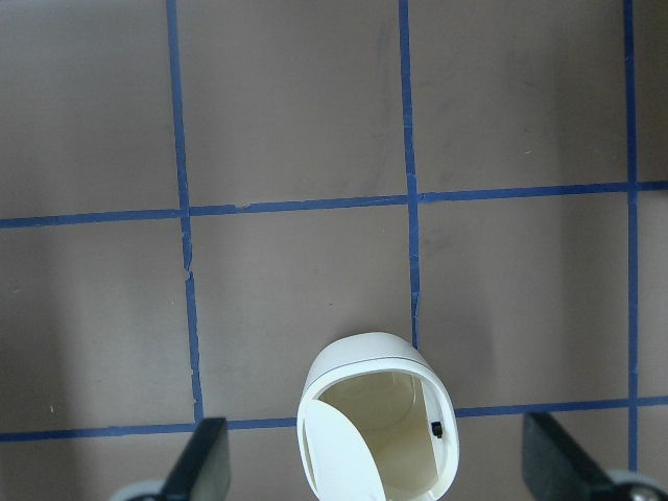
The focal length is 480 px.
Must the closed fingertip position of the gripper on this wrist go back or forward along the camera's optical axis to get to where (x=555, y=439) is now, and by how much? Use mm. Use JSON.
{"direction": "back", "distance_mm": 34}

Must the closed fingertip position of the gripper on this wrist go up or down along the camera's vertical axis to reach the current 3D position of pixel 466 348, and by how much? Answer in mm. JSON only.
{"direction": "down", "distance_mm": 51}

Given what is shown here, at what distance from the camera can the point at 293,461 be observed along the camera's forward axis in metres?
0.538

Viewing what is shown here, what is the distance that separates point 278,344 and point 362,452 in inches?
8.07

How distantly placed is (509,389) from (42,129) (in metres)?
0.574

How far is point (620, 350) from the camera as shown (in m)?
0.530

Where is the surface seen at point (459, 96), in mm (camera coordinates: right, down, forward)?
(125, -158, 506)

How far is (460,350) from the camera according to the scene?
1.737 feet

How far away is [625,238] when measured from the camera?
0.520 m

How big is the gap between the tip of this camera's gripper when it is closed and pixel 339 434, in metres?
0.239

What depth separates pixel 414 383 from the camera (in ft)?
1.710

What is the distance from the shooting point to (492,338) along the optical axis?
52.9cm

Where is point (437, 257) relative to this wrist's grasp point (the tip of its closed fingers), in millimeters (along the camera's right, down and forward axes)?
(95, -49, 361)

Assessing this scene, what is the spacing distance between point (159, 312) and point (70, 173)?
173 millimetres

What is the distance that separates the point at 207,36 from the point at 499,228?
0.367 metres

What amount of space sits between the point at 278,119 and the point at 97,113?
18.8 cm

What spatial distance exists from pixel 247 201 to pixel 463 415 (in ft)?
1.097

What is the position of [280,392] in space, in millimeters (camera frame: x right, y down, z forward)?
(-66, 161, 532)

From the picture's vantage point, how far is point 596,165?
0.513m

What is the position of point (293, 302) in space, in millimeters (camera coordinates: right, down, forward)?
(-50, 60, 523)

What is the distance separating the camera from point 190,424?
534mm

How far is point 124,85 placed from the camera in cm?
49.9
